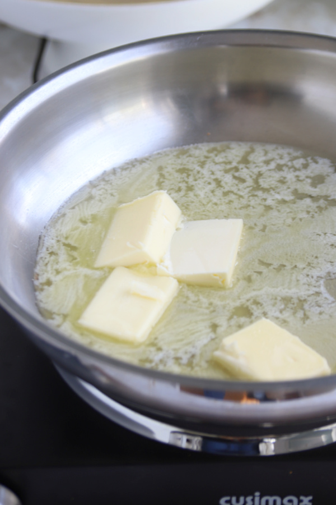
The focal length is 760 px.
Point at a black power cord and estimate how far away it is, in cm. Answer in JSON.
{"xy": [38, 59], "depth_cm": 51.0}
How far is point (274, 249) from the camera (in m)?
0.354
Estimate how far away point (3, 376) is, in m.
0.309
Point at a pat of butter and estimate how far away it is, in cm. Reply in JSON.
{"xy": [269, 354], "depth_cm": 29.9}
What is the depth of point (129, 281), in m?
0.331
